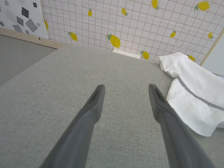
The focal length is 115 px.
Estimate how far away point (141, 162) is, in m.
0.158
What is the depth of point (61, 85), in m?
0.251
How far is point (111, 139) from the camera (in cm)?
17.8
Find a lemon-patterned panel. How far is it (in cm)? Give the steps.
Pixel: (136, 23)
Opposite edges: (48, 32), (221, 32)
Size in pixels = 221 - 48 = 173 px
True size ≈ 130.6 cm
Distance from the camera = focal length · true size / size in pixels = 115 · 130.6 / 173 = 86.8 cm
